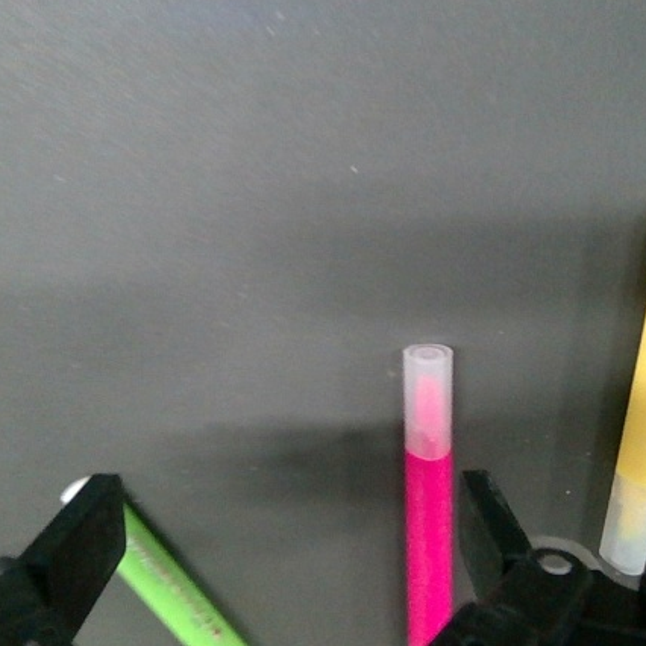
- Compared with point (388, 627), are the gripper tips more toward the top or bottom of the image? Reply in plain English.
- The gripper tips are nearer the top of the image than point (388, 627).
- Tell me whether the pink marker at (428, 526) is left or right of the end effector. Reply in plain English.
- In the photo, the pink marker at (428, 526) is found to the right of the gripper.
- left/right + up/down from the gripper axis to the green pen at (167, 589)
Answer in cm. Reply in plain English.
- To line the gripper up with the green pen at (167, 589) in its own frame, it should move 4.8 cm left and 4.8 cm down.
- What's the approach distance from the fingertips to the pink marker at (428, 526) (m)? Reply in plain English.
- The forward offset of the pink marker at (428, 526) from the gripper's fingertips along the approach axis is 0.037 m.
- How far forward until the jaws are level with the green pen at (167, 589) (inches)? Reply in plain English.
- Along the gripper's pointing direction, the green pen at (167, 589) lies ahead of the fingertips by 1.5 in.
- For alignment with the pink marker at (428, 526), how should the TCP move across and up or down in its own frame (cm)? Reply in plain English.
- Aligning the claw with the pink marker at (428, 526) in the gripper's own frame takes 4.4 cm right and 2.3 cm down.
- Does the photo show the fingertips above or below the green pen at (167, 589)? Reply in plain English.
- The fingertips appear above the green pen at (167, 589) in the photo.
